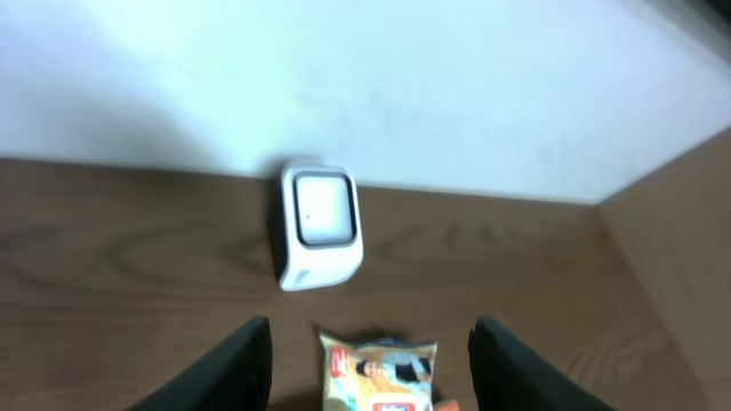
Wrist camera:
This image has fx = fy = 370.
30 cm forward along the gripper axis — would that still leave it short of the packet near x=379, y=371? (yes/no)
No
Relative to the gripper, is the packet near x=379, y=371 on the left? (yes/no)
No
